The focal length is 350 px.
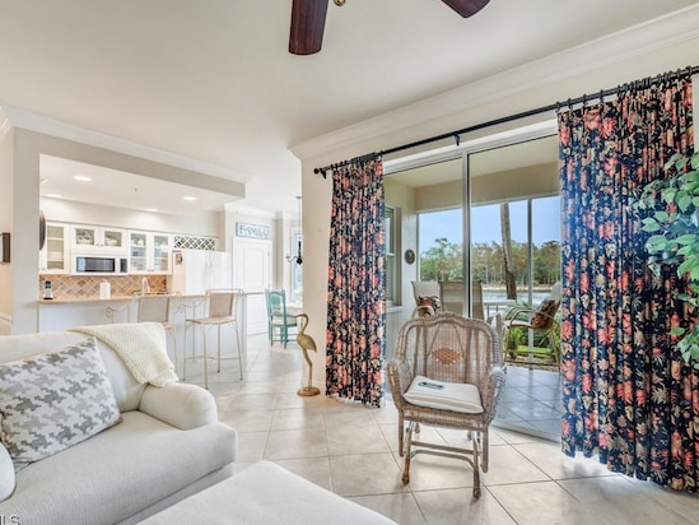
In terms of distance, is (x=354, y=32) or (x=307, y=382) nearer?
(x=354, y=32)

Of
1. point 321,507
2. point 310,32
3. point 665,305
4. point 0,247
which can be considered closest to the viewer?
point 321,507

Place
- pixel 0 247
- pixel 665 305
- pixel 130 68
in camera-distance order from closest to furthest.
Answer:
pixel 665 305 → pixel 130 68 → pixel 0 247

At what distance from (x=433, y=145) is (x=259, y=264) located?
5.64m

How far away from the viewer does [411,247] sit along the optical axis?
142 inches

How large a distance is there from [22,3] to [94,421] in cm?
230

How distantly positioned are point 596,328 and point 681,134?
1.21m

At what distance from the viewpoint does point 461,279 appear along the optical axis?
318 centimetres

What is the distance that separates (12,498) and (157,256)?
19.3 feet

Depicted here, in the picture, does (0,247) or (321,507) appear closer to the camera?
(321,507)

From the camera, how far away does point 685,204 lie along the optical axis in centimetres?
149

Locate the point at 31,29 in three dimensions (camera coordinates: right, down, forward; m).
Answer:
(-1.97, -1.43, 2.10)

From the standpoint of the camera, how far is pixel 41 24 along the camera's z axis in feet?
6.75

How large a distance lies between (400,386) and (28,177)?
3.82 m

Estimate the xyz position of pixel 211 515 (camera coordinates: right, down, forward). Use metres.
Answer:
(-0.46, 0.85, 1.14)

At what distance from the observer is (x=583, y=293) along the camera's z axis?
7.62 feet

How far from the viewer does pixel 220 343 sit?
4875 millimetres

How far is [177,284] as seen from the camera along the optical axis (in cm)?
626

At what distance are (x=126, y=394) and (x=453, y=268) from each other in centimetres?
269

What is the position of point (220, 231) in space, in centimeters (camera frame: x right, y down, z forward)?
(-276, -66, 736)

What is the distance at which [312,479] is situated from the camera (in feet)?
7.07

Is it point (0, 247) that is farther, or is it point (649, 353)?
point (0, 247)

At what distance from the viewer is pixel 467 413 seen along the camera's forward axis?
2.09 metres
